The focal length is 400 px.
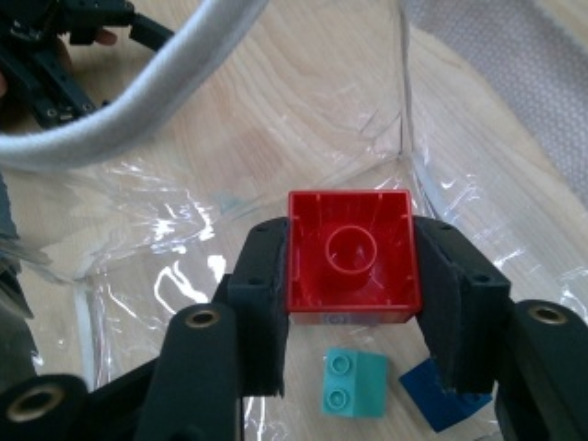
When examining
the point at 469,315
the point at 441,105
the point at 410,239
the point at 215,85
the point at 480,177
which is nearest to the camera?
the point at 469,315

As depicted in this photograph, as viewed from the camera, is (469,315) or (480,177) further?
(480,177)

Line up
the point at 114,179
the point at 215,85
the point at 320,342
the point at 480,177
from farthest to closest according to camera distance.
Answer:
1. the point at 215,85
2. the point at 114,179
3. the point at 480,177
4. the point at 320,342

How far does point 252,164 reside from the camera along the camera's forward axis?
293 millimetres

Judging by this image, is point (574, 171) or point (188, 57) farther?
point (574, 171)

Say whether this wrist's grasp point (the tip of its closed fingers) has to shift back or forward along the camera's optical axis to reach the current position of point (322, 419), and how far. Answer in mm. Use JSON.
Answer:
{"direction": "forward", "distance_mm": 108}

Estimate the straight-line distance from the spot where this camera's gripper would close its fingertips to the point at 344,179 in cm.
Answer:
16.9

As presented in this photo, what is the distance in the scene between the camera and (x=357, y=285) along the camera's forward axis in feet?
0.318

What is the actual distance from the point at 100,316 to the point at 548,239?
28.9cm

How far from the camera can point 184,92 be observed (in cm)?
7.2

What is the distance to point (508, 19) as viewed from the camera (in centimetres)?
11.1

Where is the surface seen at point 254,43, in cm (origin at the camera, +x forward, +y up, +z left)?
(34.1, 15.1, 3.3)

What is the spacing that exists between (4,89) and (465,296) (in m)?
0.324

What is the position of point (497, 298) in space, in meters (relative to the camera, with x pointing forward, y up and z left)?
(0.065, -0.013, -0.034)

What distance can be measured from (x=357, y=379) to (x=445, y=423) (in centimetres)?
4.7

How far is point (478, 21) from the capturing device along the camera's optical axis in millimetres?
116

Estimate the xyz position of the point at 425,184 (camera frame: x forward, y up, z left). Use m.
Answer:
(0.260, 0.024, -0.087)

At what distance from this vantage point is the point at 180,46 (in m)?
0.068

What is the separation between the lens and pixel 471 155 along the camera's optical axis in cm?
26.7

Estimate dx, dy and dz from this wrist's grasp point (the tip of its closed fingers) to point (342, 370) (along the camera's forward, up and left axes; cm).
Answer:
(9.9, -7.3, -1.1)

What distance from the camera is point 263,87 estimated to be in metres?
0.320

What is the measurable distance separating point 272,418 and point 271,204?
13.3 centimetres

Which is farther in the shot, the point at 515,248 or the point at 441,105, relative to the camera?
the point at 441,105

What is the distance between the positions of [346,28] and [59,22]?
0.213 meters

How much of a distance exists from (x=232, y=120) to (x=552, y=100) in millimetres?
238

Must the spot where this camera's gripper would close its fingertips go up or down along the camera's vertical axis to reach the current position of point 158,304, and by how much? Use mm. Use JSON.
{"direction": "down", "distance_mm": 48}

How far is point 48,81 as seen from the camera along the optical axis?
0.271 m
